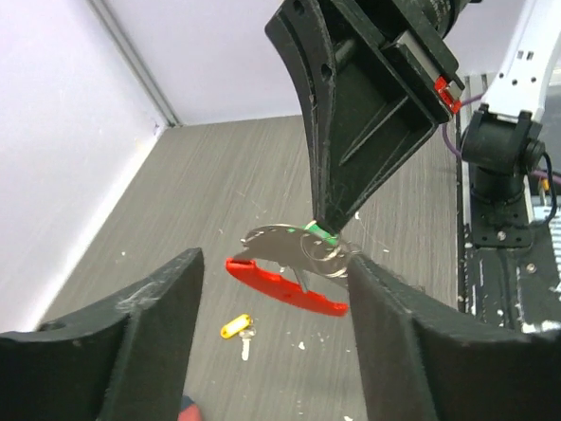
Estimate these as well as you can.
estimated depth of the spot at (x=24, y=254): 0.68 meters
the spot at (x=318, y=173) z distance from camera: 0.19 meters
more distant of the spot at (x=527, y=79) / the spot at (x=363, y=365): the spot at (x=527, y=79)
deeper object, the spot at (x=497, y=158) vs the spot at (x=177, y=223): the spot at (x=177, y=223)
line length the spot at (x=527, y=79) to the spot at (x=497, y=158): 0.09 meters
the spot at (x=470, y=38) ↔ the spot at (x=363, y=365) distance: 0.75 meters
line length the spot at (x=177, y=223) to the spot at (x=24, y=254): 0.28 meters
